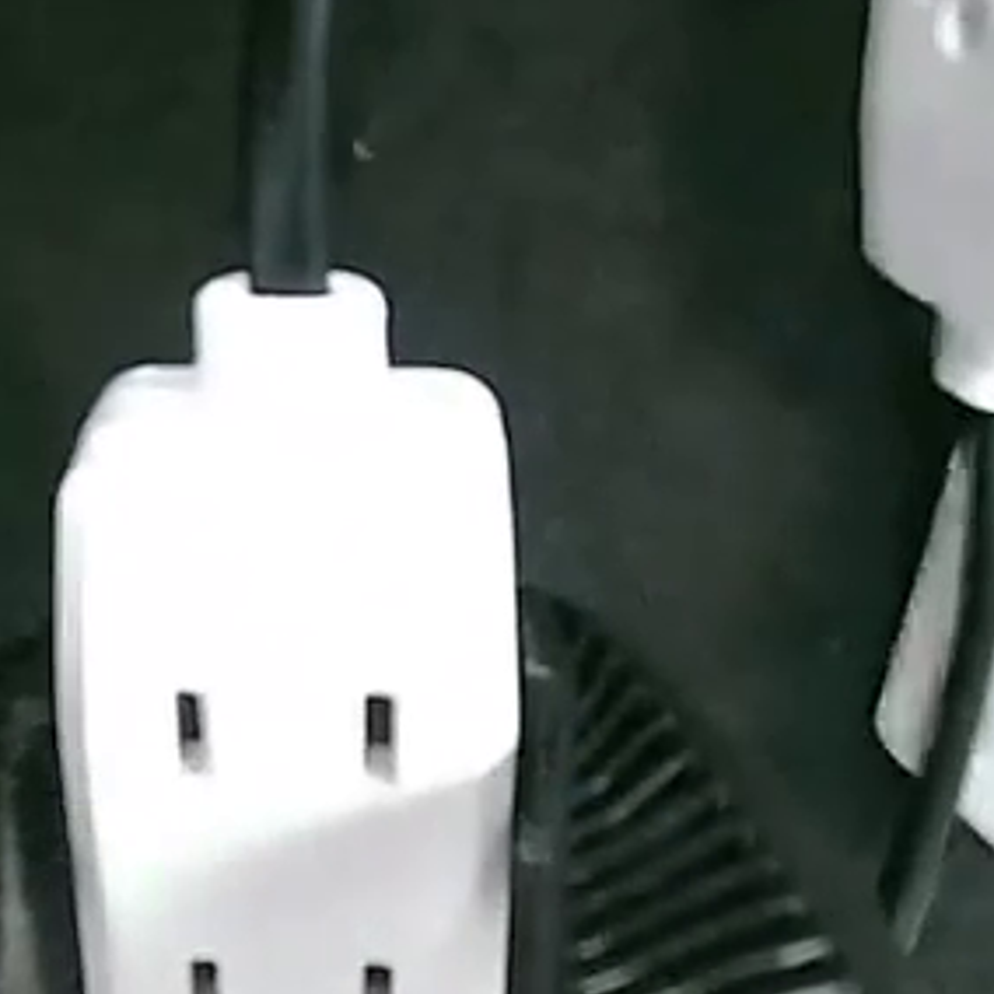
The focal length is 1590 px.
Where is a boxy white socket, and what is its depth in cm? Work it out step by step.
Location: (288, 509)
Edges: (57, 679), (519, 679)
Apparent size = 519 - 57 = 462 px
Physical size ≈ 3.1 cm
Distance from the camera = focal length × physical size / apparent size = 1590 × 3.1 / 462 = 10.7 cm
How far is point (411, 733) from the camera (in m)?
0.109
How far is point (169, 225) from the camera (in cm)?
13.5
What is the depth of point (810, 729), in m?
0.171
